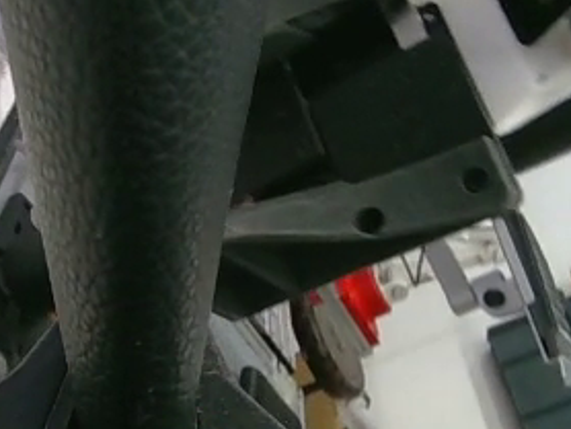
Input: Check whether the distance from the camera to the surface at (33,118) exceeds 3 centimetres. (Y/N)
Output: Y.
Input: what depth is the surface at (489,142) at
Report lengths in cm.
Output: ~24.7 centimetres.
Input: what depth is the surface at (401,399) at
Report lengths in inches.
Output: ~115.2 inches.
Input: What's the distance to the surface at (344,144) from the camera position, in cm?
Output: ~27.2 centimetres.
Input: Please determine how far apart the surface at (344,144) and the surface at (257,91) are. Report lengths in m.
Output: ~0.036 metres.
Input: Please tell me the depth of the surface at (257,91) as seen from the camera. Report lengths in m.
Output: ~0.282 metres.
